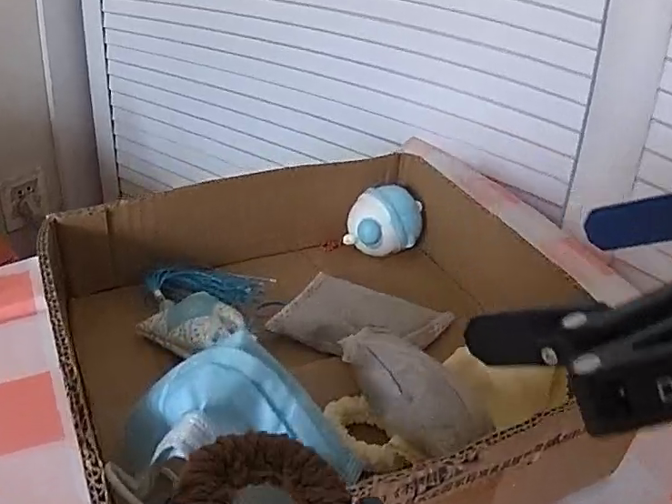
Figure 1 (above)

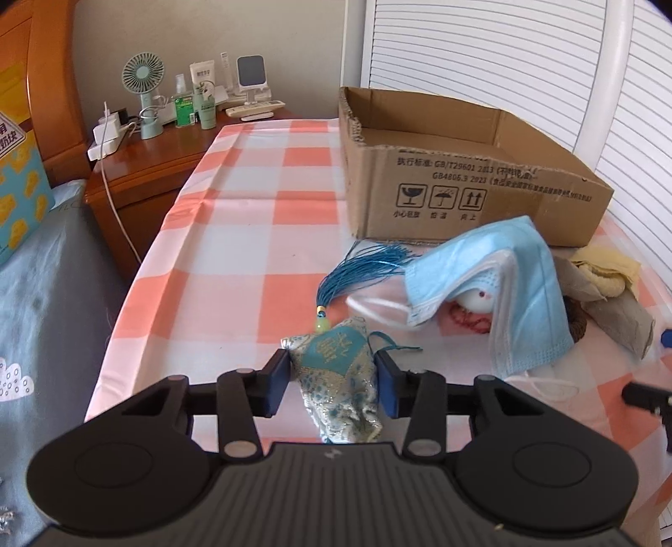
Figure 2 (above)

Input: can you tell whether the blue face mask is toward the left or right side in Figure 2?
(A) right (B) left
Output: (A) right
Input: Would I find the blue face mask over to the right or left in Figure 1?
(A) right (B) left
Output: (B) left
